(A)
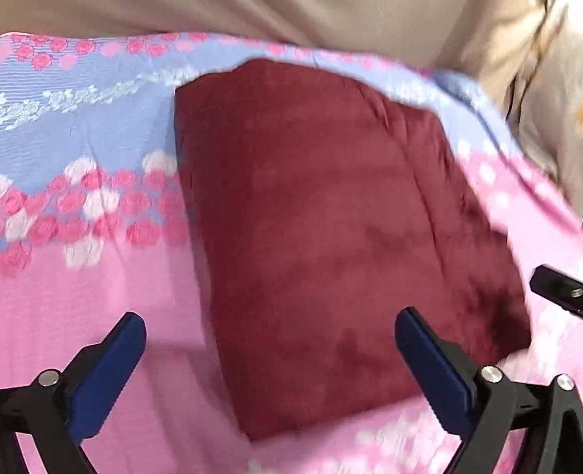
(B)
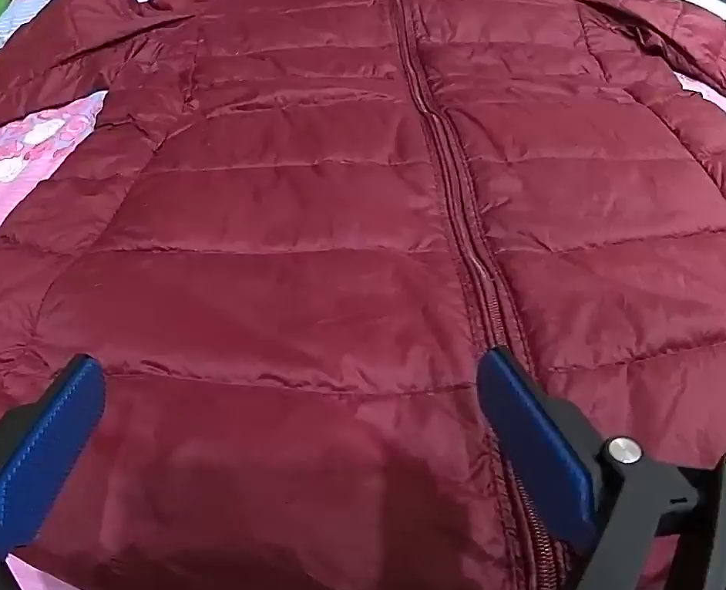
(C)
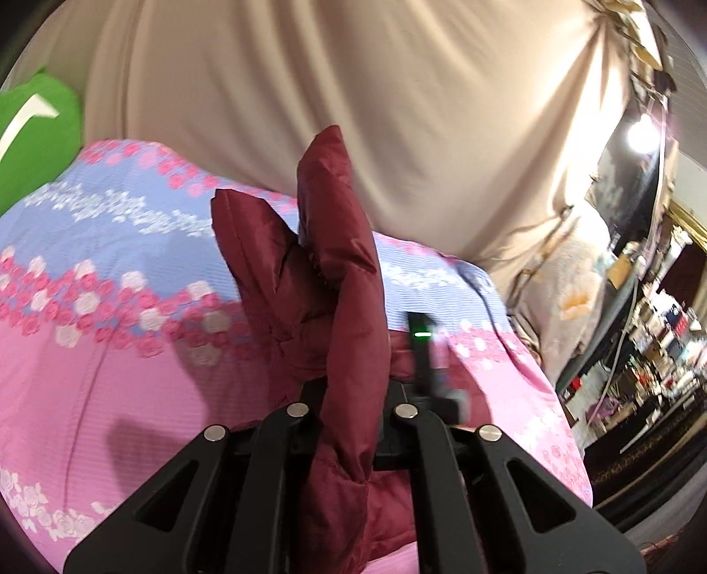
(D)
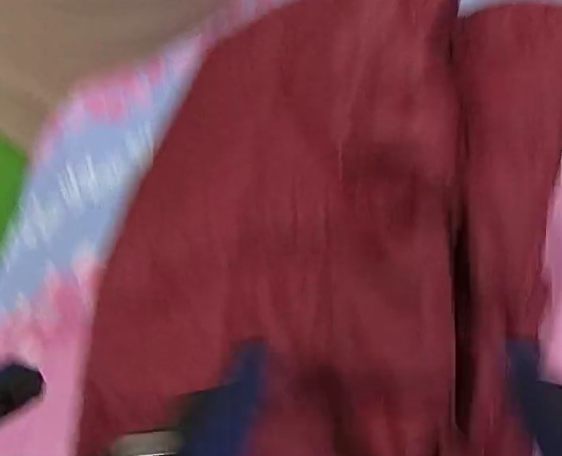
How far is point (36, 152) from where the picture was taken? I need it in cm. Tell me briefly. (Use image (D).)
Measured from the camera, point (36, 152) is 79.4 cm away.
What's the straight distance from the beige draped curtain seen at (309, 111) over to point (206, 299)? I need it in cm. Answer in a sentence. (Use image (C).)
As the crow flies, the beige draped curtain seen at (309, 111) to point (206, 299) is 35.4 cm.
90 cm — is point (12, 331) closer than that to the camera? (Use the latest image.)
Yep.
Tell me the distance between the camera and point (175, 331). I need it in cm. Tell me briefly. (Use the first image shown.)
The picture puts point (175, 331) at a depth of 18.7 cm.
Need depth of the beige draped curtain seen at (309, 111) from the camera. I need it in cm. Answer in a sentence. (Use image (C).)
The picture puts the beige draped curtain seen at (309, 111) at a depth of 39.4 cm.
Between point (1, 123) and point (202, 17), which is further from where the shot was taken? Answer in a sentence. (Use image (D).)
Comparing how far point (202, 17) and point (1, 123) are from the camera, the farther is point (1, 123).
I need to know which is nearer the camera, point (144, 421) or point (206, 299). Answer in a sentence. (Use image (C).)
Comparing point (144, 421) and point (206, 299), the smaller distance from the camera belongs to point (144, 421).
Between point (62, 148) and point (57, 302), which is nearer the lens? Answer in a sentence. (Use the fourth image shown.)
For point (57, 302) versus point (62, 148), closer to the camera is point (57, 302).
